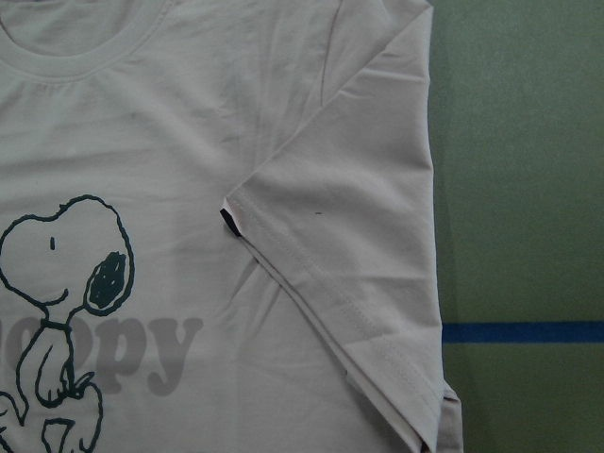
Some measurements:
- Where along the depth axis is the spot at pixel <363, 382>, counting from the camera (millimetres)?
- ~221 mm
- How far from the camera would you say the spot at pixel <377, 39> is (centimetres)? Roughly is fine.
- ~25 cm
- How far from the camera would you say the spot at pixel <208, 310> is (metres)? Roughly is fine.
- ~0.26 m
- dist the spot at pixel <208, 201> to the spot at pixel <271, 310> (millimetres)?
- ~78 mm
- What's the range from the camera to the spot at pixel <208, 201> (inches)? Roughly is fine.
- ~11 in
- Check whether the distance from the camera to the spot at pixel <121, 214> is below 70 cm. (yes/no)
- yes
